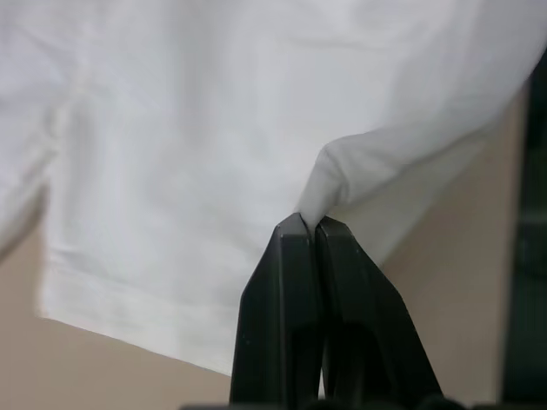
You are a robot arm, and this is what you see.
Measured from the camera, the closer of the spot at pixel (462,10) and the spot at pixel (315,280) is the spot at pixel (315,280).
The estimated depth of the spot at pixel (150,320) from the camera is 151 mm.
From the camera's viewpoint, the farther of the spot at pixel (148,351) and the spot at pixel (276,241) is the spot at pixel (148,351).
The estimated distance from the spot at pixel (148,351) to the spot at pixel (315,280) is 125 mm.
